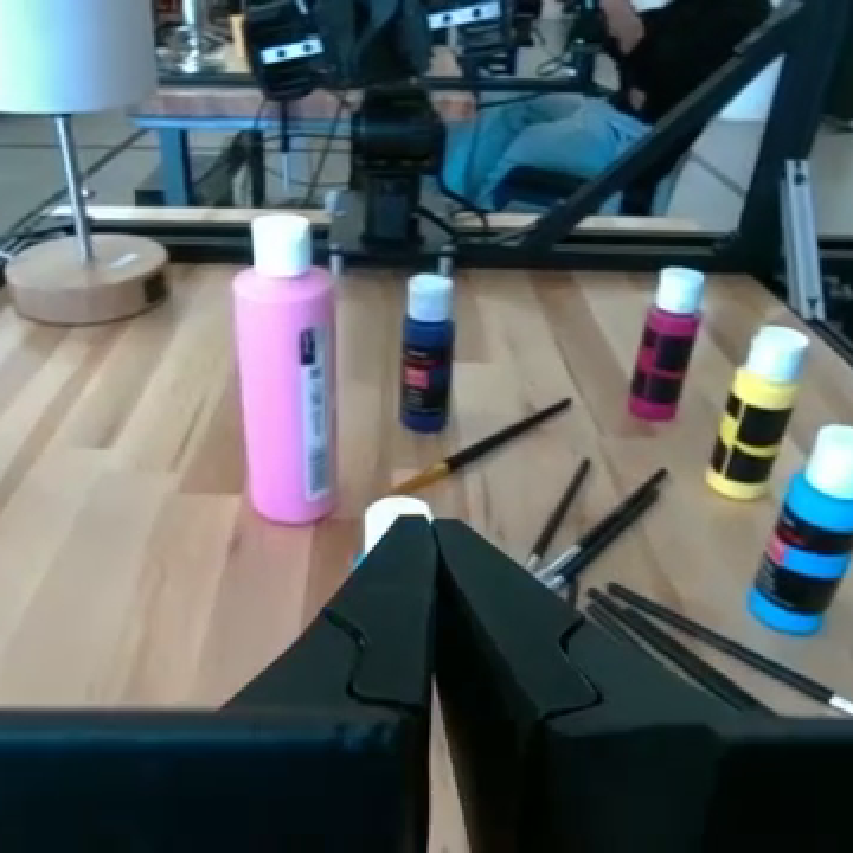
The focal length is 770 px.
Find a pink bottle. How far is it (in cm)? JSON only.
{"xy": [285, 294], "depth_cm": 35.7}
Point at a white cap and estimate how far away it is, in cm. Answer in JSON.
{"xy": [849, 453], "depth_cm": 31.5}
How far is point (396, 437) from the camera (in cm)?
50.1
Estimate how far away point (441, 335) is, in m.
0.470
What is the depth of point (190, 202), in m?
1.797
